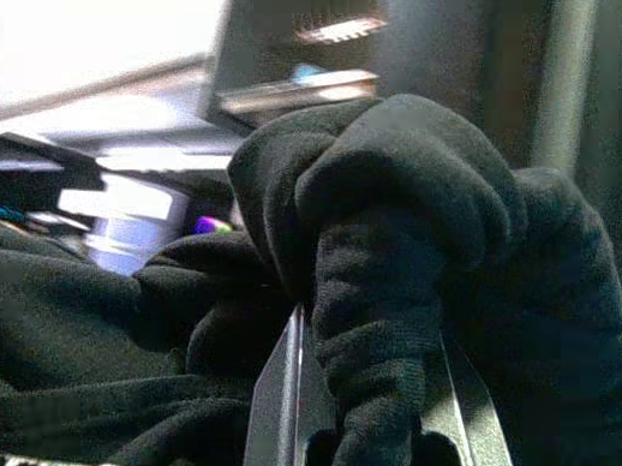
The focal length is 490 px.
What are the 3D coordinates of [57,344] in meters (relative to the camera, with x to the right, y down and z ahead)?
(-0.059, 0.026, 0.112)

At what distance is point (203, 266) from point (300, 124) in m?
0.043

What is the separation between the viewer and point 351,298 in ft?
0.215

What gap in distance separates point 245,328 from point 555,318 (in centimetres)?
6.0

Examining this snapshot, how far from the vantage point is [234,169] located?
0.310 ft

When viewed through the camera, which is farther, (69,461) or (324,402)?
(69,461)

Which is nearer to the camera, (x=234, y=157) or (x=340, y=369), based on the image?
(x=340, y=369)

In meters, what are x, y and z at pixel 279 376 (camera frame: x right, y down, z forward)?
(-0.005, 0.021, 0.071)

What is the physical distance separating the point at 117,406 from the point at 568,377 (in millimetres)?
88

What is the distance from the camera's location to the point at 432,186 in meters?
0.065

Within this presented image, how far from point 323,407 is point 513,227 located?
3.8cm

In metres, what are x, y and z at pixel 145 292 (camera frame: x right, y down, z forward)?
(-0.039, 0.014, 0.114)

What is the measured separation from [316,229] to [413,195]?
16mm

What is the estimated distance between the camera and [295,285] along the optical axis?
0.267 feet

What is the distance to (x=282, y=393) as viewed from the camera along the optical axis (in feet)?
0.225

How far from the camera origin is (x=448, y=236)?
67mm

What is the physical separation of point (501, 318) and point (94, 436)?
0.083 meters

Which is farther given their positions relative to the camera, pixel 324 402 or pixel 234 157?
pixel 234 157

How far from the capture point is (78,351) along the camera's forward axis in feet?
0.370

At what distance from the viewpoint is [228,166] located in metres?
0.096

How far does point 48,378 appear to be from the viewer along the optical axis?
0.352ft
